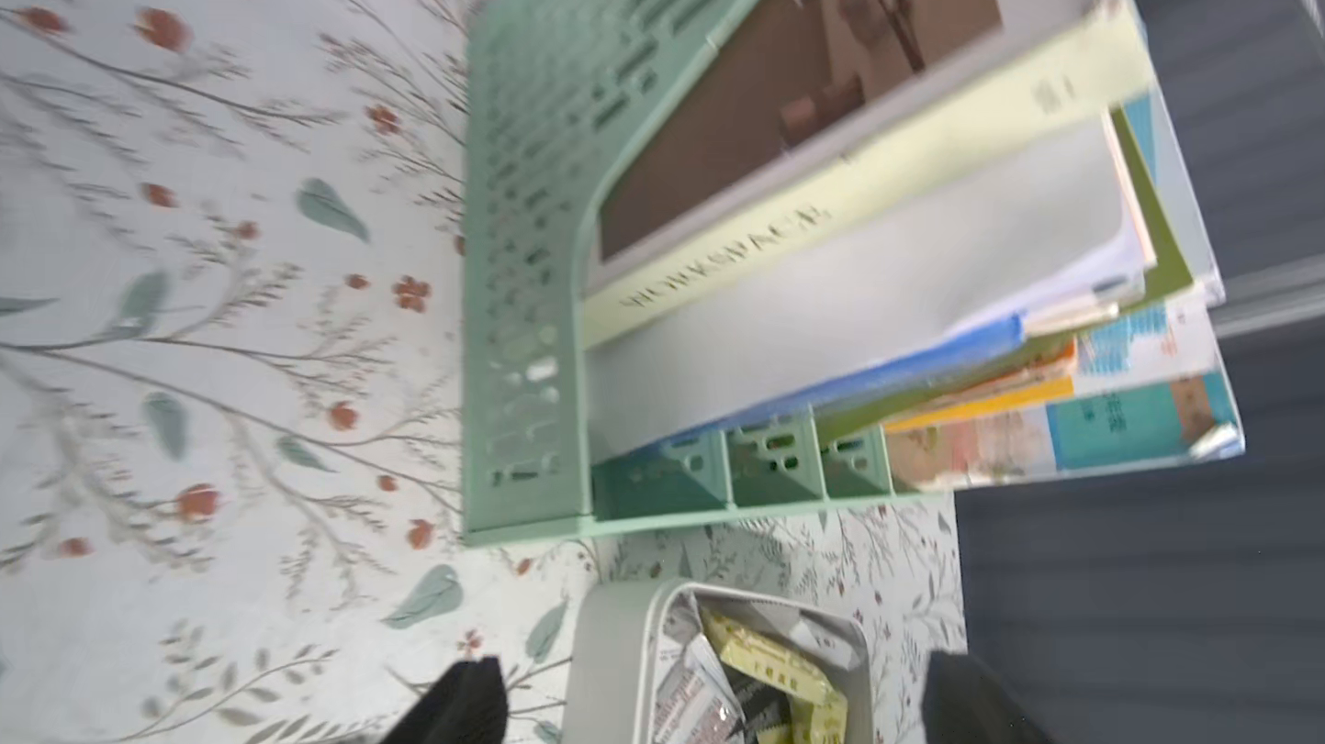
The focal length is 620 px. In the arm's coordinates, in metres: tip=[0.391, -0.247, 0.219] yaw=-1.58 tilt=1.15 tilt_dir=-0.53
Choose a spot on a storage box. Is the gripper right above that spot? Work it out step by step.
Storage box: at (606, 738)
Going straight down, the gripper lands at: (278, 670)
Error right in the image: about 0.121 m
Error up in the image: about -0.025 m
Image right, in the arm's axes = (cos(yaw), sin(yaw)) = (cos(-1.58), sin(-1.58)) = (-0.009, -1.000)
Image up, in the arm's axes = (-sin(yaw), cos(yaw)) = (1.000, -0.009)
Move = error right * image right + error up * image up = 0.121 * (-0.009, -1.000) + (-0.025) * (1.000, -0.009) = (-0.026, -0.121) m
Target = tip + move = (0.391, -0.247) + (-0.026, -0.121) = (0.365, -0.368) m
Length of the move = sqrt((-0.026)^2 + (-0.121)^2) = 0.124 m
Lined up (within 0.02 m)? 0.124 >= 0.02, so no
